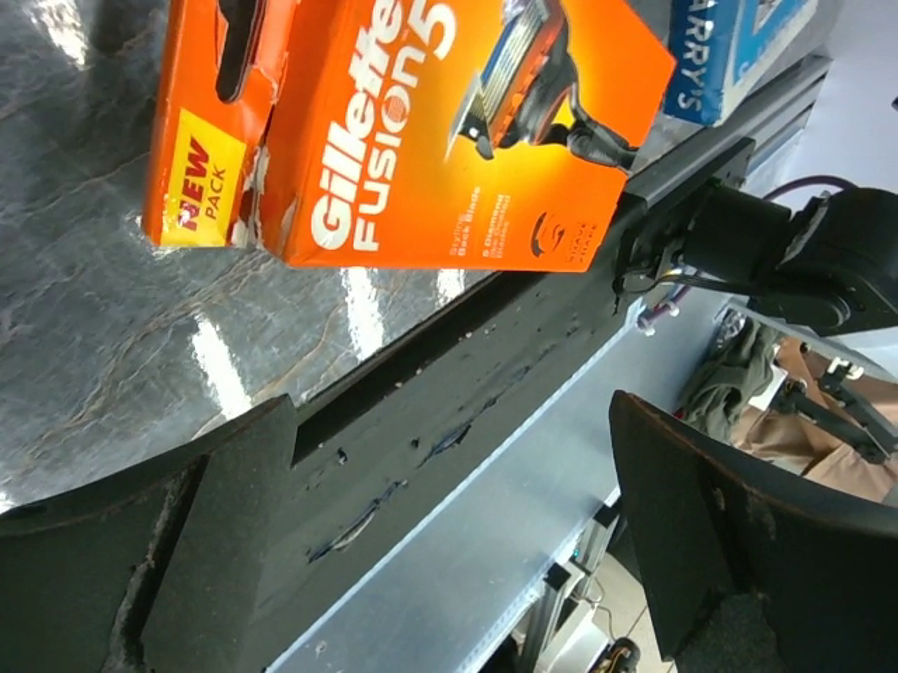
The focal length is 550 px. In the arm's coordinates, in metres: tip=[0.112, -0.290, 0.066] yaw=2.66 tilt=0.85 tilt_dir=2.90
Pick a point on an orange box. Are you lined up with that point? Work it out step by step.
Orange box: pixel (456, 133)
Where the gripper would land if lowered straight down: (316, 317)
Gap right in the image ~ 0.042 m
Gap up in the image ~ 0.054 m
Image right, in the arm's axes = (cos(yaw), sin(yaw)) = (cos(2.66), sin(2.66)) = (-0.886, 0.463)
Image up, in the arm's axes = (-sin(yaw), cos(yaw)) = (-0.463, -0.886)
Move = gap right * image right + gap up * image up = 0.042 * (-0.886, 0.463) + 0.054 * (-0.463, -0.886) = (-0.062, -0.028) m
Goal = tip + move = (0.112, -0.290) + (-0.062, -0.028) = (0.050, -0.318) m
Length of the move = sqrt((-0.062)**2 + (-0.028)**2) = 0.068 m
Lined up (within 0.02 m)? 0.068 >= 0.02, so no
